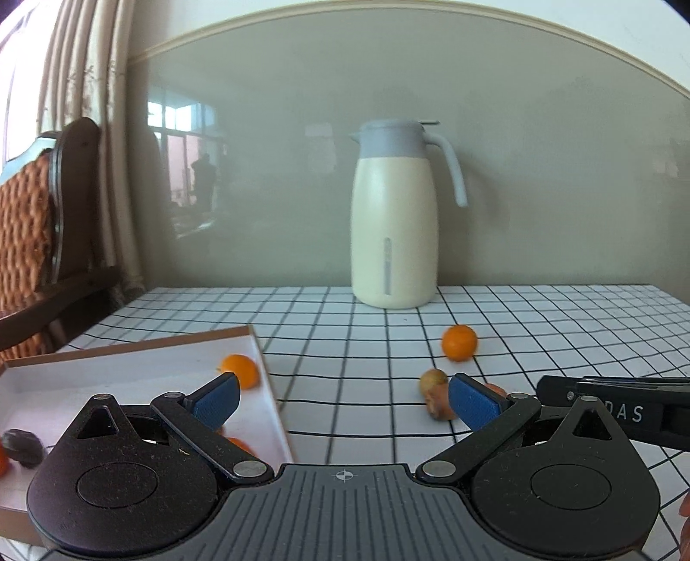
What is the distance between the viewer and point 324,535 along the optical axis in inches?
1.69

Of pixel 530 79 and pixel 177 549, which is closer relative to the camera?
pixel 177 549

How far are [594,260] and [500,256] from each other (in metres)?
0.241

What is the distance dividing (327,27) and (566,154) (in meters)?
0.517

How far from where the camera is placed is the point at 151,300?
1.719 feet

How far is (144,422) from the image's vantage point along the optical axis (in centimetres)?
7.8

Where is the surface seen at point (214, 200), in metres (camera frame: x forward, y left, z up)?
(0.570, 0.252, 0.191)

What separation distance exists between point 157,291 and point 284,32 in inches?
22.65

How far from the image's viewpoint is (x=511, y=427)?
7.3 cm

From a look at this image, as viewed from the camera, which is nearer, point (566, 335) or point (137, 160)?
point (566, 335)

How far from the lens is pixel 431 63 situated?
45.1 centimetres

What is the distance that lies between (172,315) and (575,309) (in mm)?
644

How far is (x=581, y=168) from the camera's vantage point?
47.5 centimetres

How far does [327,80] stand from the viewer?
48.2cm

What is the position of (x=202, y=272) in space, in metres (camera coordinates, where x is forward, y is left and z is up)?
(0.618, 0.293, 0.053)

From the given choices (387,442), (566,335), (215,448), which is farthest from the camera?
(566,335)

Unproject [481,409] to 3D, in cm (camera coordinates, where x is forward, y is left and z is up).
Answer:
(10.5, -5.0, -4.1)

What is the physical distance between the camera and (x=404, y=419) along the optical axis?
246mm

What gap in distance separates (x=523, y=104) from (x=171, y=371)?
27.28 inches

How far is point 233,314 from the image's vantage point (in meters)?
0.460

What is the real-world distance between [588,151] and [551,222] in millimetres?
185

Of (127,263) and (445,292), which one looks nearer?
(445,292)

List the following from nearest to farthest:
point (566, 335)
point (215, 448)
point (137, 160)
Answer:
1. point (215, 448)
2. point (566, 335)
3. point (137, 160)
